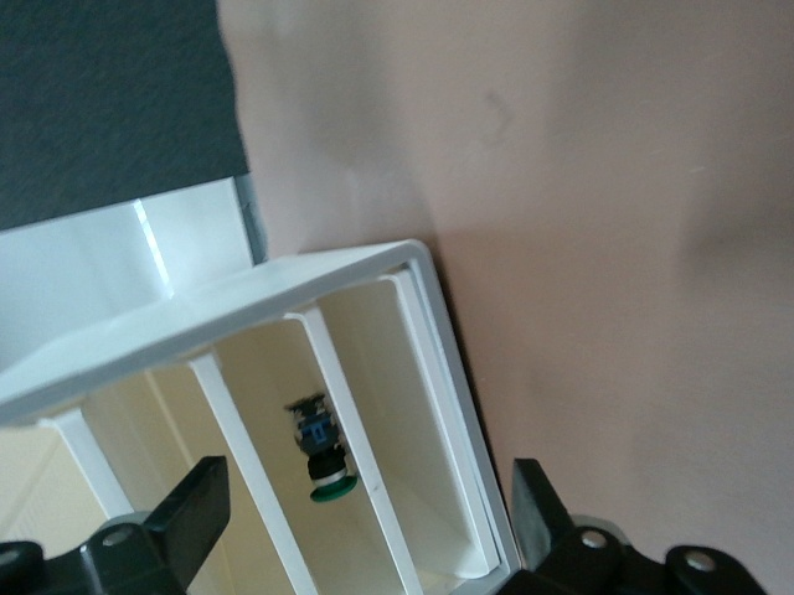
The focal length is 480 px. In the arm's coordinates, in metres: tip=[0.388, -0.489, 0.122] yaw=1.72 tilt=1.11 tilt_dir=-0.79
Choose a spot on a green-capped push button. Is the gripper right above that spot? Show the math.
Green-capped push button: at (325, 460)
Going straight down, the gripper lands at: (617, 345)
Gap right in the image ≈ -0.134 m
Gap up in the image ≈ -0.169 m
Image right, in the arm's axes = (cos(yaw), sin(yaw)) = (cos(1.72), sin(1.72)) = (-0.149, 0.989)
Image up, in the arm's axes = (-sin(yaw), cos(yaw)) = (-0.989, -0.149)
Move = gap right · image right + gap up · image up = -0.134 · (-0.149, 0.989) + (-0.169) · (-0.989, -0.149) = (0.187, -0.107) m
Goal = tip + move = (0.388, -0.489) + (0.187, -0.107) = (0.575, -0.596) m
Length of the move = √(0.187² + (-0.107)²) = 0.215 m
Lined up (within 0.02 m)? 0.215 ≥ 0.02, so no
